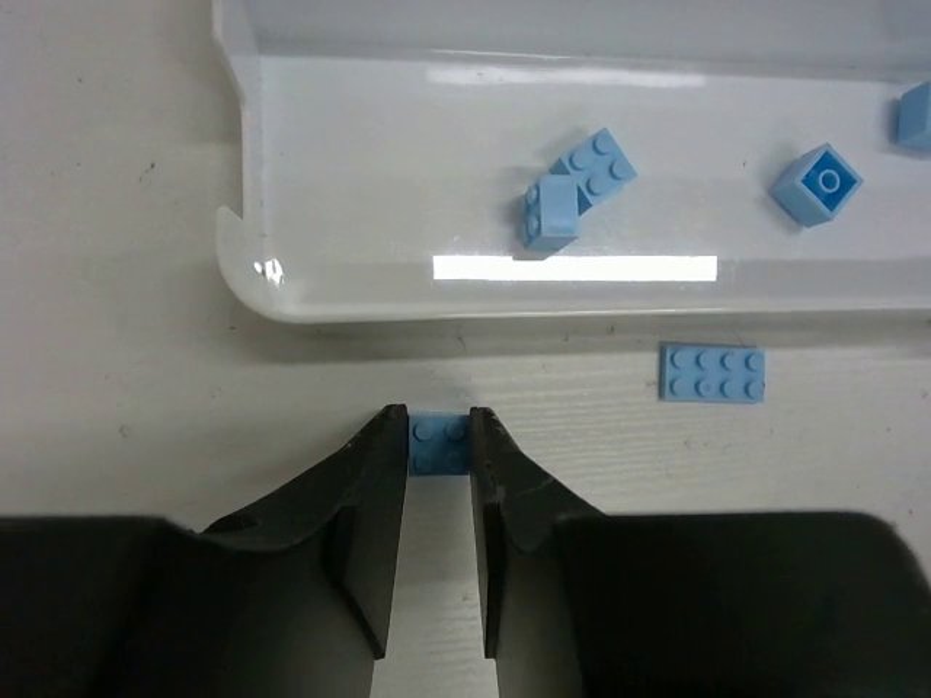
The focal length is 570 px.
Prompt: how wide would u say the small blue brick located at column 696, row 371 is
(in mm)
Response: I'd put it at 16 millimeters.

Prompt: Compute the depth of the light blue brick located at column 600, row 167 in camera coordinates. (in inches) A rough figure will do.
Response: It's 6 inches away.

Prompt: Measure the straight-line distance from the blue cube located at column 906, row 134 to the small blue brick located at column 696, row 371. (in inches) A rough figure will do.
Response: About 4 inches, straight-line.

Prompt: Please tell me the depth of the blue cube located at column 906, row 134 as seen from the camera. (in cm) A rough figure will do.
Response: Somewhere near 17 centimeters.

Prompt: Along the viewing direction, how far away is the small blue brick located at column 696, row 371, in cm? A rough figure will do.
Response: Maybe 16 centimeters.

